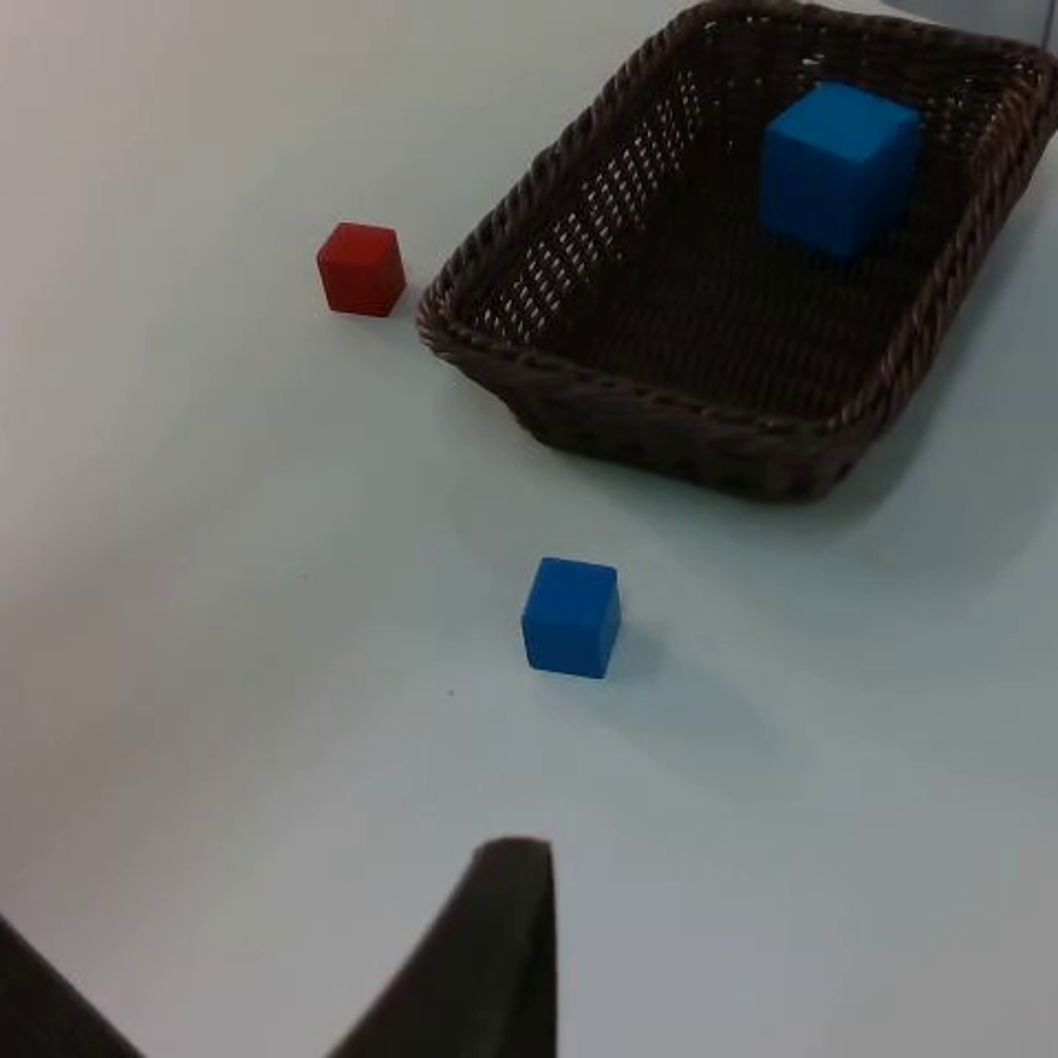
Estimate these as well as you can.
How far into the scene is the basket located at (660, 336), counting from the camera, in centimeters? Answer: 58.2 cm or so.
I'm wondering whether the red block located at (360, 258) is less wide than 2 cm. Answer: no
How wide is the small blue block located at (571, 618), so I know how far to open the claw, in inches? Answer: About 1.3 in, judging by the image.
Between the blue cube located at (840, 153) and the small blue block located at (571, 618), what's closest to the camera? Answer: The small blue block is closer to the camera.
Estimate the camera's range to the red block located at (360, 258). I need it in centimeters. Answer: About 60.3 cm.
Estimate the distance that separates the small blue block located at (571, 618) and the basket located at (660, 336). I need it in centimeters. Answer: Estimated: 17.2 cm.
